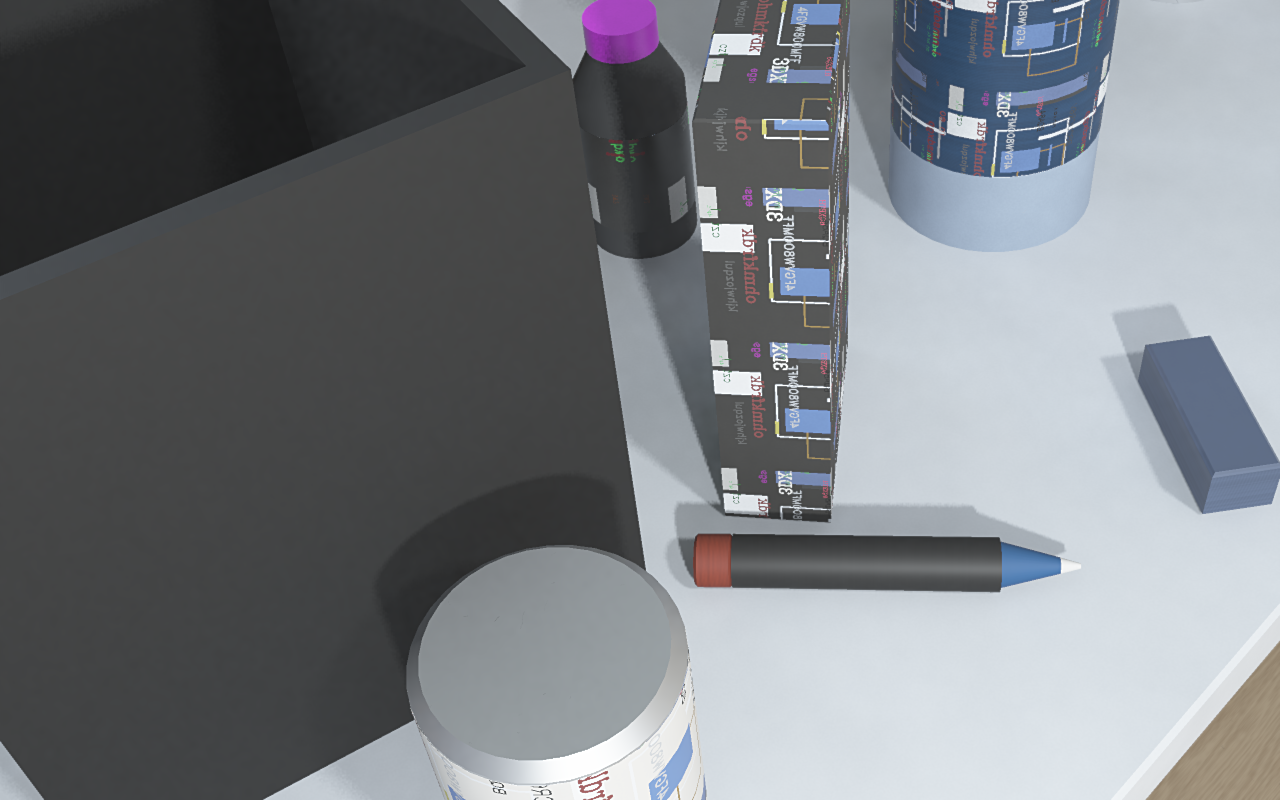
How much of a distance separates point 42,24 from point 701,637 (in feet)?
1.171

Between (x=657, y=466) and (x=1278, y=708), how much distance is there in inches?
34.00

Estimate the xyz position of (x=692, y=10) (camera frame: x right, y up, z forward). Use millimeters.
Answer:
(28, 206, 799)

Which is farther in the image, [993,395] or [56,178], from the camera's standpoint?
[56,178]

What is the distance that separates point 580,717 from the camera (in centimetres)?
37.5

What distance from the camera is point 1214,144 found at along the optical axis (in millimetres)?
680

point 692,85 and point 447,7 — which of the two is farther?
point 692,85

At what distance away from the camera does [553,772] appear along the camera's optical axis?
36.8cm

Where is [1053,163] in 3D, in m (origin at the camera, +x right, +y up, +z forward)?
(0.168, 0.096, 0.615)

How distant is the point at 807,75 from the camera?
0.440 meters

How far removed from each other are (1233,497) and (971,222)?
16.6cm

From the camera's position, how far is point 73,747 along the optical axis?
43.4cm

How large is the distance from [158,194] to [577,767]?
0.408 metres

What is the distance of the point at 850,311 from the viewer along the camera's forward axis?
0.627 metres

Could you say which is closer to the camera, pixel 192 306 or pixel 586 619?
pixel 192 306

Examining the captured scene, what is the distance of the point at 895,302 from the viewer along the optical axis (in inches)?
24.75

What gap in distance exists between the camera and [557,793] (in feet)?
1.220

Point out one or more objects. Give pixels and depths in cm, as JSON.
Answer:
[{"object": "bottle", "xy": [634, 132], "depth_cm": 61.5}, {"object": "block", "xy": [1209, 425], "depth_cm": 53.7}]
